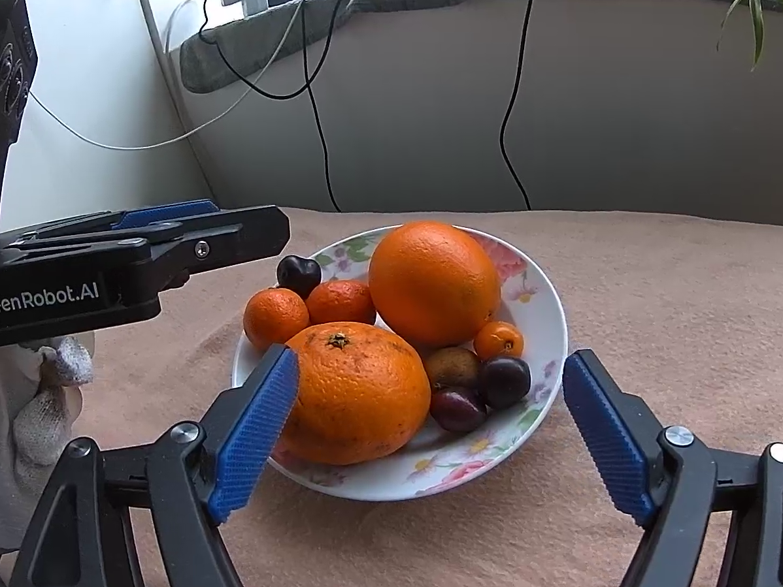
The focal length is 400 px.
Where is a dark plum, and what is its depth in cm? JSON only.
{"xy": [503, 374], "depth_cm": 16.4}
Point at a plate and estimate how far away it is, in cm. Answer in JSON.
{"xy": [438, 462], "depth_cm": 15.2}
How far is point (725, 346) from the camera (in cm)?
18.5
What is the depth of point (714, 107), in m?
0.33
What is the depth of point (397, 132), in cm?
44.9
